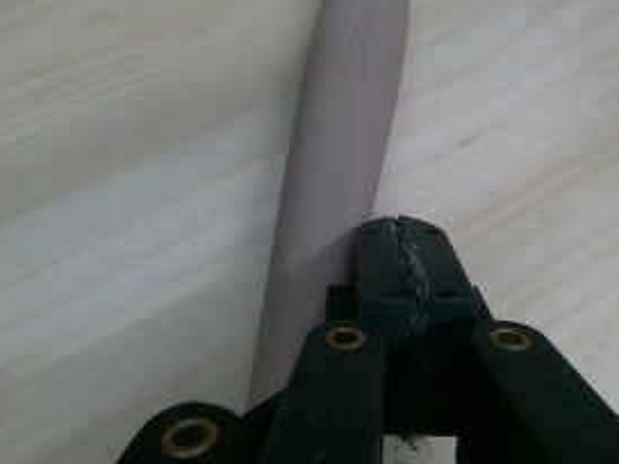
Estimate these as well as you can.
farther object (point column 520, row 367 | point column 344, row 171): point column 344, row 171
point column 520, row 367–point column 533, row 171 distance (centimetres): 7
point column 224, row 310 distance from point column 344, row 171 (centimetres): 4
point-to-point distance point column 351, row 46–point column 317, row 35 (centimetres): 1
point column 533, row 171 depth value (centimetres): 12
depth reading for point column 224, row 310 (centimetres): 11
